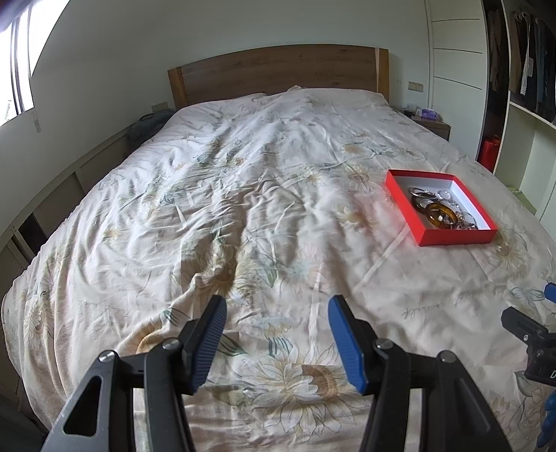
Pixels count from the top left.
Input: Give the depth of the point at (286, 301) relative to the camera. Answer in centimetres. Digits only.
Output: 29.8
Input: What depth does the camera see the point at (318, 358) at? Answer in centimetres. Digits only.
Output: 21.7
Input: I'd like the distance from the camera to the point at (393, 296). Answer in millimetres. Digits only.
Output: 281
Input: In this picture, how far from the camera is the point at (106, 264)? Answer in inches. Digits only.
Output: 14.0
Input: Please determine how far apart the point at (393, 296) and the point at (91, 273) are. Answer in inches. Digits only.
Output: 21.1
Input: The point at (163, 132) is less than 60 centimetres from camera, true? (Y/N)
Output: N
